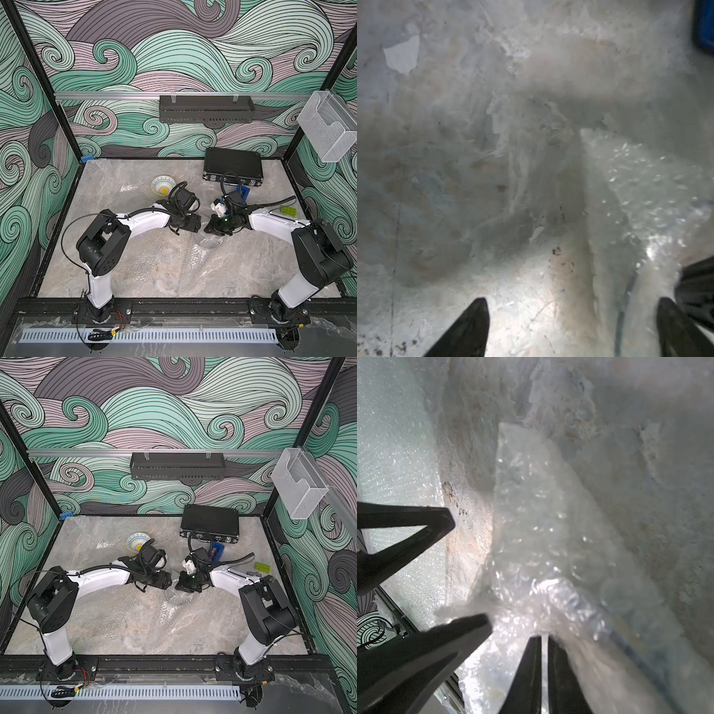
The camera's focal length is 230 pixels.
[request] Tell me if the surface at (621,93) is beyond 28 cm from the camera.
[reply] No.
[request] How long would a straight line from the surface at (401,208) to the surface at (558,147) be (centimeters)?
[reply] The 3D distance between the surface at (401,208) and the surface at (558,147) comes to 9.1 cm.
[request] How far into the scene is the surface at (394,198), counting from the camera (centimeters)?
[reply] The z-distance from the camera to the surface at (394,198) is 13.5 cm.
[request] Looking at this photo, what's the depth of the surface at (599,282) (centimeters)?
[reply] The surface at (599,282) appears at a camera distance of 15.1 cm.
